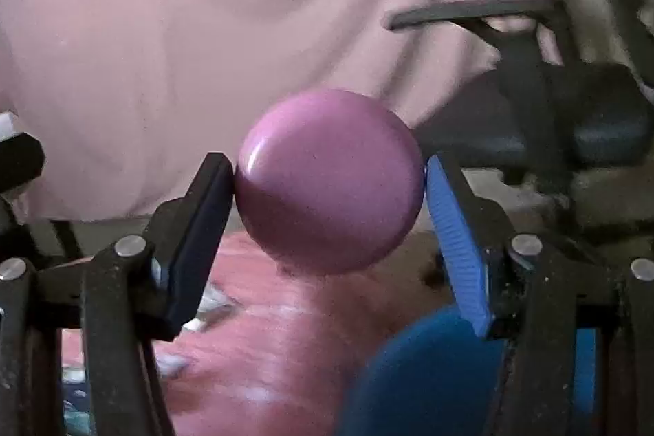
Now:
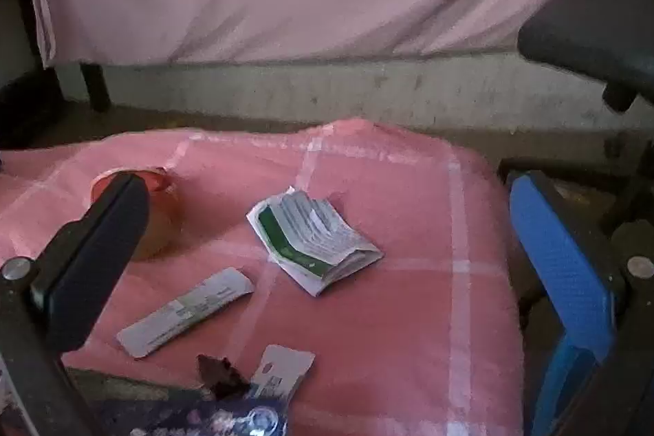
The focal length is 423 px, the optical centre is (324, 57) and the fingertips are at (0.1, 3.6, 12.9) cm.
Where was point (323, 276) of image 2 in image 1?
[202, 320]
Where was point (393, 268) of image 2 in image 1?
[244, 314]
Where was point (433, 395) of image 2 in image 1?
[251, 375]
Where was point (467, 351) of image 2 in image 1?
[278, 354]
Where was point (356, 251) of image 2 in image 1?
[223, 305]
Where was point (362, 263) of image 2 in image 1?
[225, 312]
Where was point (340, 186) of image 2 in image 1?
[222, 273]
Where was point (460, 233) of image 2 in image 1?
[292, 291]
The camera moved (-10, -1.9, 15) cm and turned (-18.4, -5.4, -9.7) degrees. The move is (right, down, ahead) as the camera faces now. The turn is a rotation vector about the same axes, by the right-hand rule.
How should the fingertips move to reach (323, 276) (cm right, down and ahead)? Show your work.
Same point in image 1: (202, 320)
Lens distortion: too large to triangulate
Depth by eye ≈ 19.5 cm
Right of the camera ≈ -0.1 cm
Down from the camera ≈ 11.2 cm
From the fingertips = (right, down, depth) - fingertips = (-0.1, 11.2, 19.5) - (0.1, 3.6, 12.9) = (-0.2, 7.6, 6.6) cm
Would the fingertips close on that exact spot? no
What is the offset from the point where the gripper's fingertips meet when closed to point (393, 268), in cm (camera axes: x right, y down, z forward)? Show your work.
Same point in image 1: (244, 314)
Lens distortion: too large to triangulate
Depth by eye ≈ 20.8 cm
Right of the camera ≈ 3.8 cm
Down from the camera ≈ 11.5 cm
From the fingertips = (right, down, depth) - fingertips = (3.8, 11.5, 20.8) - (0.1, 3.6, 12.9) = (3.7, 7.9, 7.9) cm
Would the fingertips close on that exact spot? no
